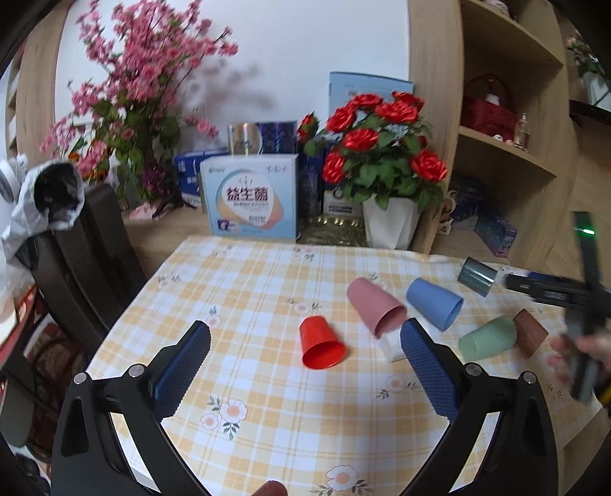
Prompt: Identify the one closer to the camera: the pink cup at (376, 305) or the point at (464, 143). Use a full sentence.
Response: Between the pink cup at (376, 305) and the point at (464, 143), the one closer to the camera is the pink cup at (376, 305).

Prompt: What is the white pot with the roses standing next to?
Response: It stands next to a group of boxes at the back of the table.

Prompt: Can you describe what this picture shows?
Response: Several colourful cups lie on their sides on a checked tablecloth, with boxes, flowers and wooden shelves behind them and gripper fingers in the foreground.

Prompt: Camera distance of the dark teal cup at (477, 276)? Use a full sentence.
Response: The camera's distance to the dark teal cup at (477, 276) comes out to 0.451 m.

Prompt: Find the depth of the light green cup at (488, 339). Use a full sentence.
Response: The camera sees the light green cup at (488, 339) at a depth of 0.291 m.

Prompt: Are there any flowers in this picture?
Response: Yes, there are pink and red flowers at the back of the scene.

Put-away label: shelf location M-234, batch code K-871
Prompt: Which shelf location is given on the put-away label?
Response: M-234

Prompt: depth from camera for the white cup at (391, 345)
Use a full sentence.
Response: Looking through the camera, the white cup at (391, 345) is about 0.318 m away.

